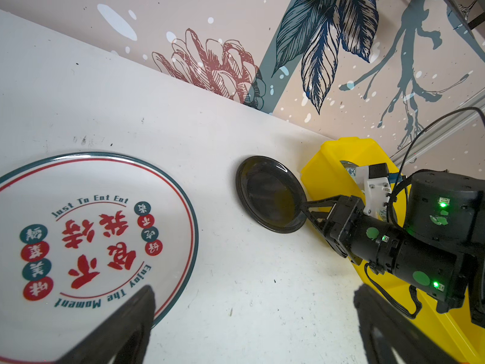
- Which object has the greater depth, the white lettered plate at pixel (80, 229) or the yellow plastic bin at pixel (450, 329)?
= yellow plastic bin
- How wide does the round glossy black plate at pixel (270, 192) measure (centimetres)? Digits only.
= 15.1
- In this picture, how far from the camera is the round glossy black plate at pixel (270, 192) (centimetres)? Digits only.
= 38.5
